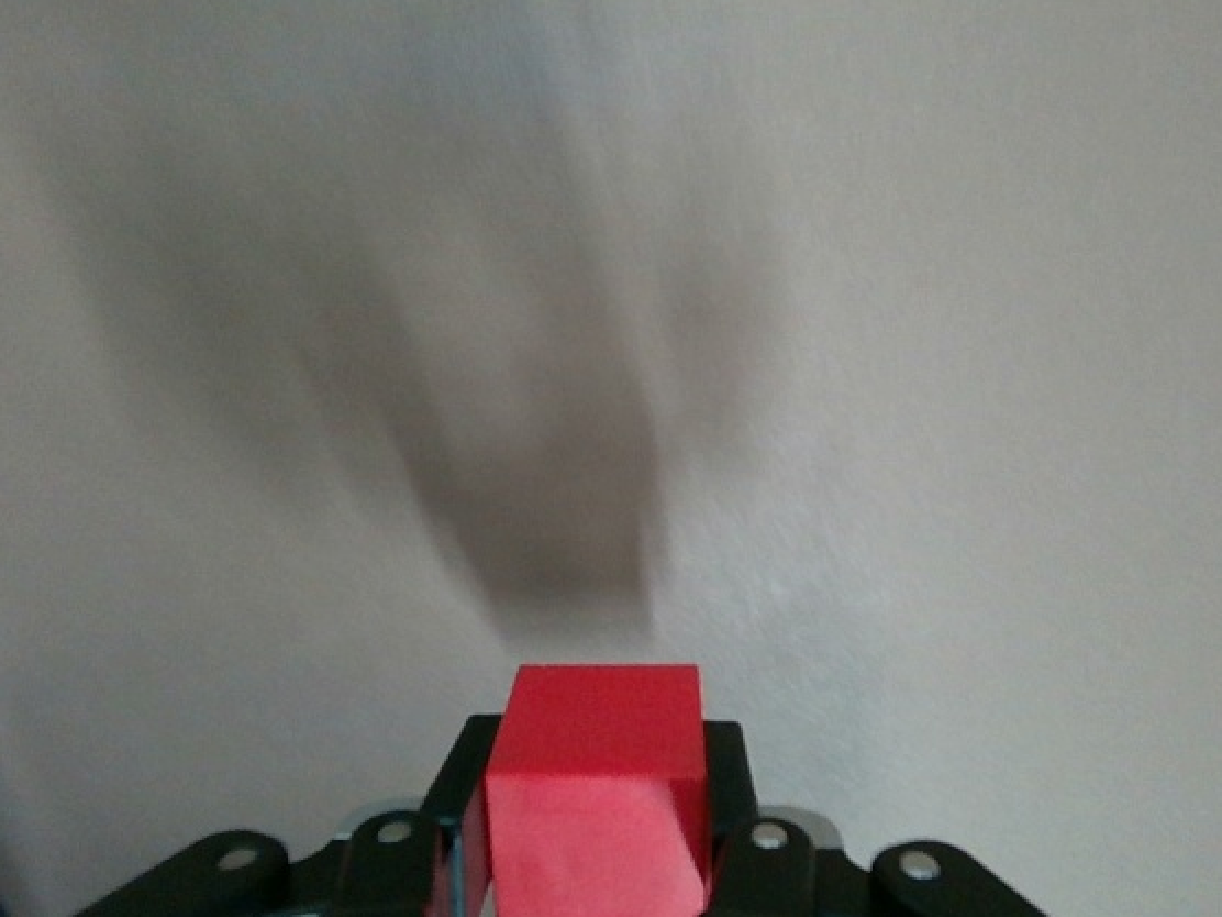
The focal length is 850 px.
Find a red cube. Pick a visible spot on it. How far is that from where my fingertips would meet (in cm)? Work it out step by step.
Where the fingertips would meet: pixel (603, 804), depth: about 16.4 cm
Red cube: pixel (596, 805), depth: about 13.0 cm
Ahead = object depth - fingertip depth = 13.0 - 16.4 = -3.4 cm
Right of the fingertips: about 0.1 cm
Down from the fingertips: about -1.3 cm
Distance = sqrt(ahead^2 + right^2 + down^2) = sqrt((-3.4)^2 + 0.1^2 + (-1.3)^2) = 3.6 cm
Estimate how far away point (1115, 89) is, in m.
0.165
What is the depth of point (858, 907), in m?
0.109
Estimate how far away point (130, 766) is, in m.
0.213
